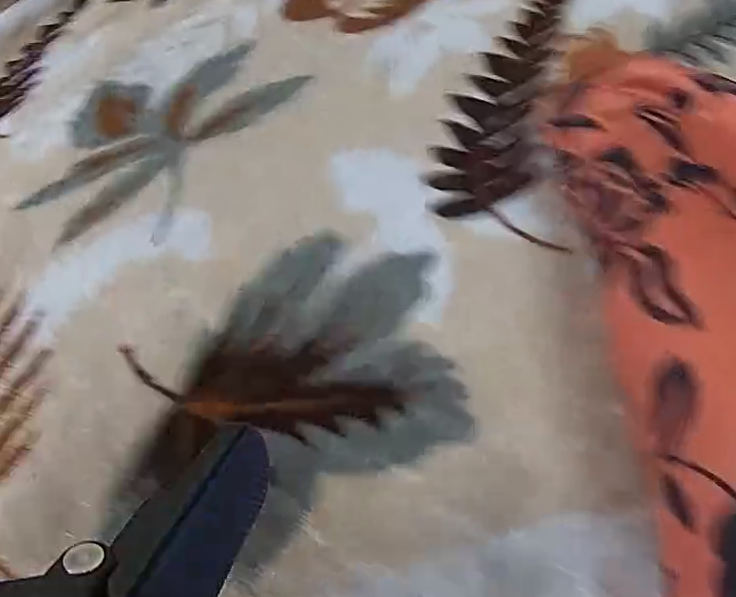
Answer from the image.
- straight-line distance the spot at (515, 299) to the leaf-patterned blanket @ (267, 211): 12.6 centimeters
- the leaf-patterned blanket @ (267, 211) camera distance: 29.1 centimeters
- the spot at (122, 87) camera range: 36.6 centimeters
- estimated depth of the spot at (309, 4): 38.5 centimeters
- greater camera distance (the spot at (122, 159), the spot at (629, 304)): the spot at (122, 159)
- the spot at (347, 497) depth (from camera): 21.0 centimeters
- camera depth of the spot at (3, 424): 24.1 centimeters
